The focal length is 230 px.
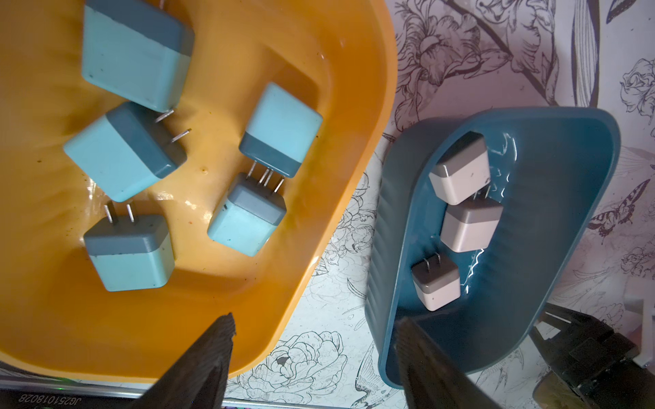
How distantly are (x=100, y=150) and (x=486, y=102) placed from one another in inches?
11.16

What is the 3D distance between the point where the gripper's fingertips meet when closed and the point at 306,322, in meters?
0.179

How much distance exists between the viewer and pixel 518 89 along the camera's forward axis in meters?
0.201

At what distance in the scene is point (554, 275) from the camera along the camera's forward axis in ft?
0.641

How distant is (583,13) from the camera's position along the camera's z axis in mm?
187

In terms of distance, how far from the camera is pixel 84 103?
13.4cm

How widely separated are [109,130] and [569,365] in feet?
1.470

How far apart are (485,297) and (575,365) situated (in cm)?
10.4

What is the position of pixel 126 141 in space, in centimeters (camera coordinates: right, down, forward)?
(-10.8, -3.1, 12.9)

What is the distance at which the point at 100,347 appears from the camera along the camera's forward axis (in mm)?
150

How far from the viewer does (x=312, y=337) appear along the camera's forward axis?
10.58 inches

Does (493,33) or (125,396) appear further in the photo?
(125,396)

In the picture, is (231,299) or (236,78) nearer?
(236,78)

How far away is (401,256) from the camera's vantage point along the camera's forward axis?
0.155m

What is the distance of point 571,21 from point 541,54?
0.096 feet

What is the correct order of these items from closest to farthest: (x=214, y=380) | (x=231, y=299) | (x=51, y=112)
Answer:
(x=214, y=380) < (x=51, y=112) < (x=231, y=299)

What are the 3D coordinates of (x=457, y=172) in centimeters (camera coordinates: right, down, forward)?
(11.2, -2.1, 18.5)

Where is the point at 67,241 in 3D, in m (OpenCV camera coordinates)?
(-0.176, 0.027, 0.160)

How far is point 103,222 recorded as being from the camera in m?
0.155

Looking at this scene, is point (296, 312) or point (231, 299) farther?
point (296, 312)

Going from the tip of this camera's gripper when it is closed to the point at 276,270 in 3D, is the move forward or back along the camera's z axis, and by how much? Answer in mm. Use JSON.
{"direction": "forward", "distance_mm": 91}

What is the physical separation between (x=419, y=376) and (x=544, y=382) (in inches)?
24.88

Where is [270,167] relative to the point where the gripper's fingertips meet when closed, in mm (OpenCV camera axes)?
(-32, -71, 58)

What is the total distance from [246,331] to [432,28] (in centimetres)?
25.9

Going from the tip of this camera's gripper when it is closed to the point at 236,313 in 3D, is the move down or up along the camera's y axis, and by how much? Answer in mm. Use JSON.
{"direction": "down", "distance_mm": 42}

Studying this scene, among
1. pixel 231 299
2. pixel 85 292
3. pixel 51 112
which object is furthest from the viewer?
pixel 231 299

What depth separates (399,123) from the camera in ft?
0.625
